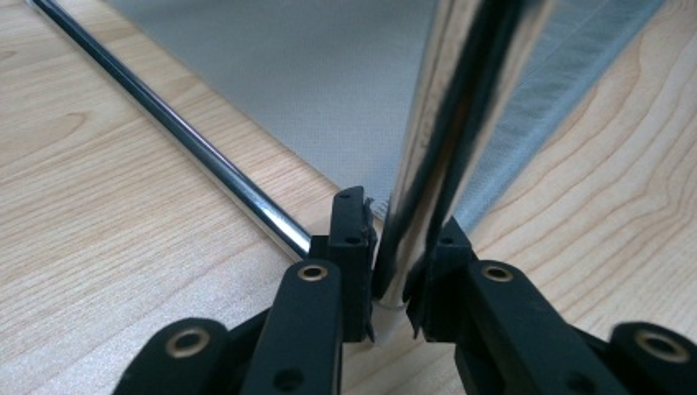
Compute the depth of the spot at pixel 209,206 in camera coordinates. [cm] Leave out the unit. 12.8
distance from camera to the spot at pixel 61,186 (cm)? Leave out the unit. 12.9
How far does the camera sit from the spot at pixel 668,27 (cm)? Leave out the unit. 22.6
